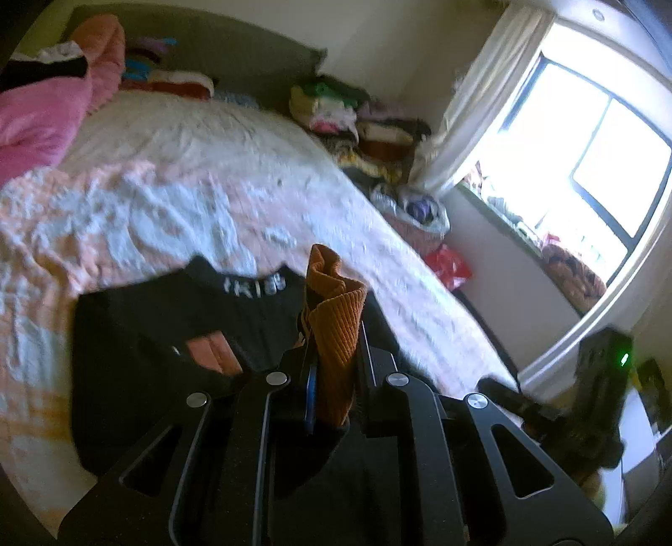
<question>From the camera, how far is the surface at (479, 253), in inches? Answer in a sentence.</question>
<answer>The surface at (479, 253) lies at roughly 62.4 in from the camera.</answer>
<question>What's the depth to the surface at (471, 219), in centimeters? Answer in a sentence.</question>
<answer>The distance between the lens and the surface at (471, 219) is 162.8 cm.</answer>
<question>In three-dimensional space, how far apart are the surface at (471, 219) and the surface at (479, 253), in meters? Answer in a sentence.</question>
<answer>A straight line from the surface at (471, 219) to the surface at (479, 253) would be 0.245 m long.</answer>
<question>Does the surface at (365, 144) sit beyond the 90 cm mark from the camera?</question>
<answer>Yep</answer>
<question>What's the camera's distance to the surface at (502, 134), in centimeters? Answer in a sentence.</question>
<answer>The estimated depth of the surface at (502, 134) from the camera is 180.7 cm.</answer>
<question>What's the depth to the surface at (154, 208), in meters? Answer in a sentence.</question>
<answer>The range from the camera to the surface at (154, 208) is 0.335 m.</answer>
